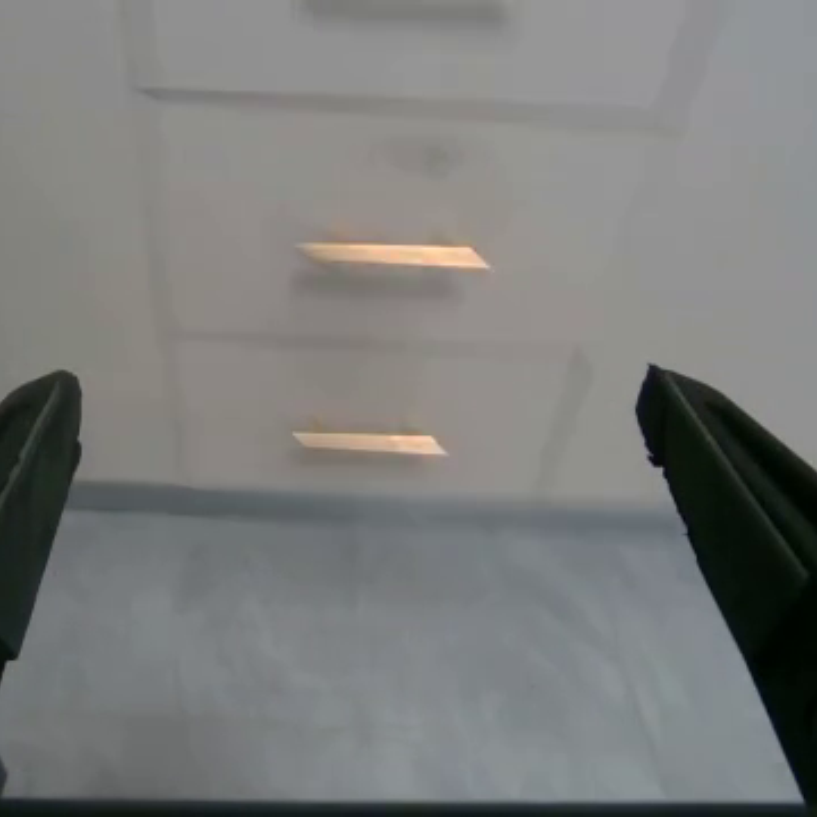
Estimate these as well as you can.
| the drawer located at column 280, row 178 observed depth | 61.5 centimeters |
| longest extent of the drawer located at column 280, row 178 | 39.7 centimeters |
